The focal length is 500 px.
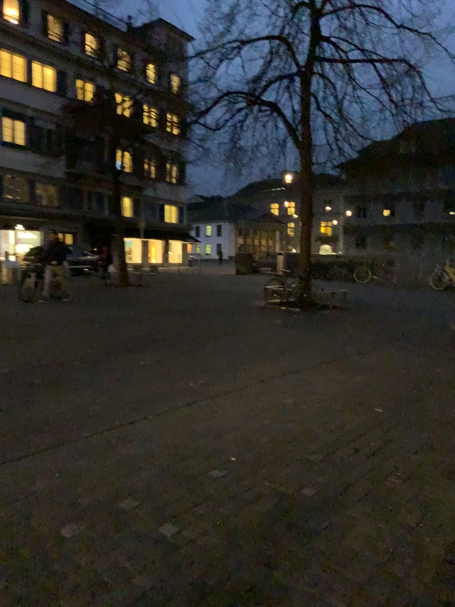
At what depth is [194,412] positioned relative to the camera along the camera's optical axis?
162 inches

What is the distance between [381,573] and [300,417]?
201 cm

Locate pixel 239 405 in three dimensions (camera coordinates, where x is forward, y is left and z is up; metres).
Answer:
(4.37, -0.11, -0.94)

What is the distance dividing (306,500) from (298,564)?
0.57m

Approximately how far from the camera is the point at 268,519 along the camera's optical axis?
2.48 meters

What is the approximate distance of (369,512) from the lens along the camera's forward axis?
2586mm

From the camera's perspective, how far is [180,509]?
2541 mm

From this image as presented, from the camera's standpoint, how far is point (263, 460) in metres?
3.20

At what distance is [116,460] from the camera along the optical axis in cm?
311

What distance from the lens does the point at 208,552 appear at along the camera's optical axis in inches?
86.3

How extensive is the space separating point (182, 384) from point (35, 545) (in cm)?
283

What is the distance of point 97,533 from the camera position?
7.56ft

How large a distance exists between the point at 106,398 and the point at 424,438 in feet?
8.54

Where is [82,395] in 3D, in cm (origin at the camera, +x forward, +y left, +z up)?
(443, 127, -88)

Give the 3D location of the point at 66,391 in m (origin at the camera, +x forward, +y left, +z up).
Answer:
(4.55, 1.45, -0.86)

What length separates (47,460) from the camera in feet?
10.1
